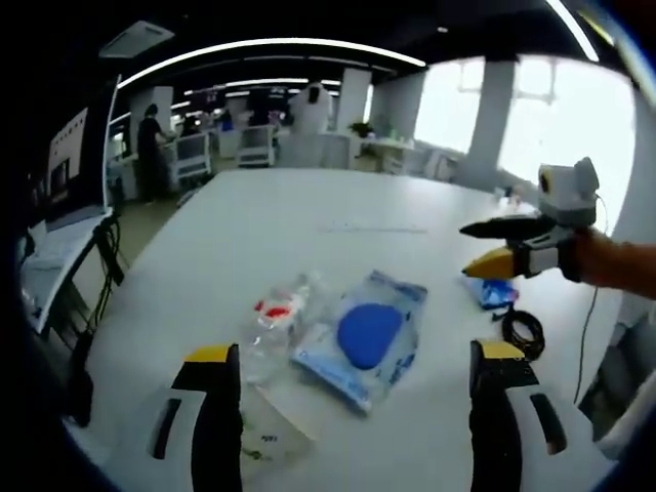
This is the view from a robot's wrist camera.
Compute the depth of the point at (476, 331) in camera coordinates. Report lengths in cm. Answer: 29.7 cm
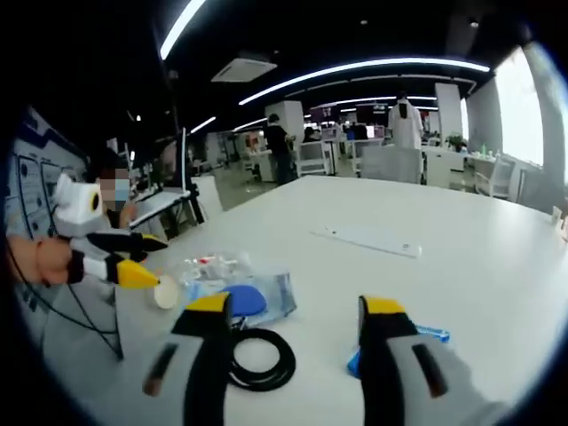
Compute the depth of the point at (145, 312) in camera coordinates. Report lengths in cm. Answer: 27.8 cm
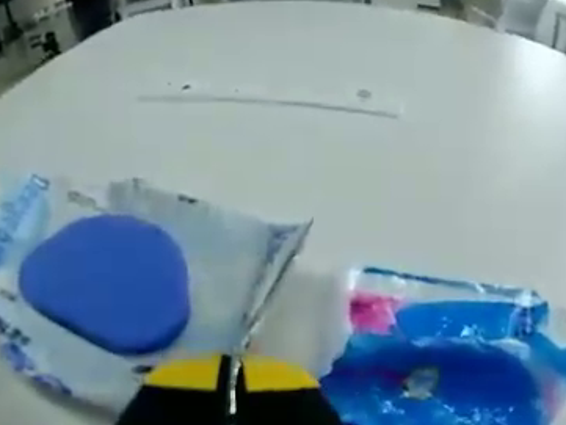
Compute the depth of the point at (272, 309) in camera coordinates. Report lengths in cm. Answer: 16.2 cm
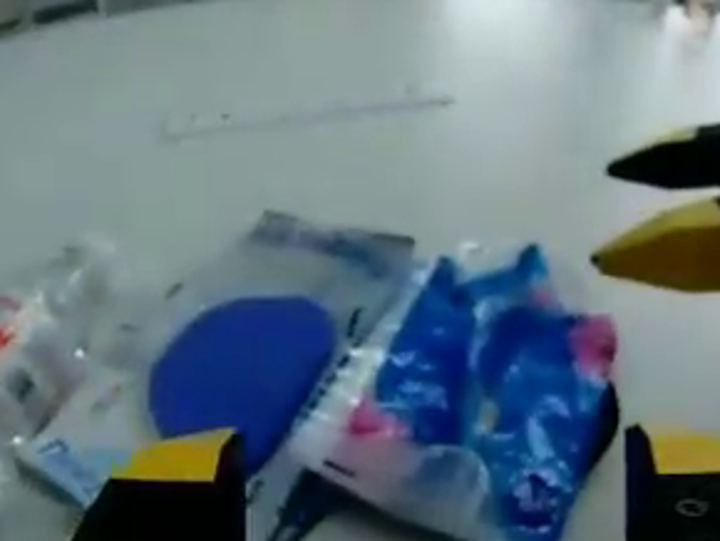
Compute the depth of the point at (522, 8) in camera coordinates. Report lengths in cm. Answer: 91.6 cm
